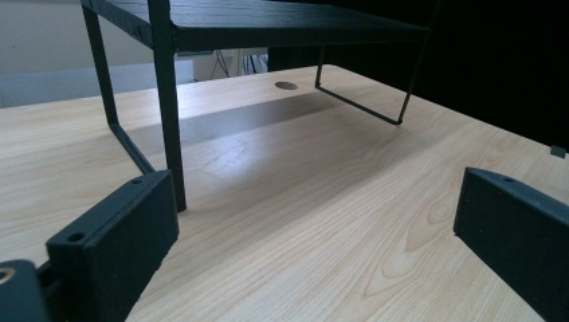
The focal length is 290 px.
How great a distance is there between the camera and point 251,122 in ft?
1.669

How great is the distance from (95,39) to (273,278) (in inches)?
13.64

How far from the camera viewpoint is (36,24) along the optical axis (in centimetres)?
120.7

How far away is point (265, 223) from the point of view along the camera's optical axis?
0.309 metres

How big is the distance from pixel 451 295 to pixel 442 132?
41.8 cm

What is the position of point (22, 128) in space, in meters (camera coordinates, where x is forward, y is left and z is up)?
(0.395, 0.359, 0.045)

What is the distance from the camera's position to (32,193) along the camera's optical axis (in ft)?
0.973

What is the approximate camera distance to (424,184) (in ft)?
1.373

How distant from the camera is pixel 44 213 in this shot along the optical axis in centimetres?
27.6

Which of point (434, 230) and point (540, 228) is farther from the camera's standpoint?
point (434, 230)

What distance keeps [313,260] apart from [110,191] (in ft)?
0.753

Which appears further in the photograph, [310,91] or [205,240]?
[310,91]

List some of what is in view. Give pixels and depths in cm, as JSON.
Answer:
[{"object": "rack", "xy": [167, 114], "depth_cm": 23.5}]

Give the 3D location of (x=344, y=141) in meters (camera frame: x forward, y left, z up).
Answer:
(0.499, -0.102, 0.034)

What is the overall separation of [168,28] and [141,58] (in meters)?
1.544

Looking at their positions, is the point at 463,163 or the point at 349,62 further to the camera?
the point at 349,62

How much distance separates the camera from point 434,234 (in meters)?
0.331

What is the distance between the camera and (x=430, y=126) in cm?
61.2
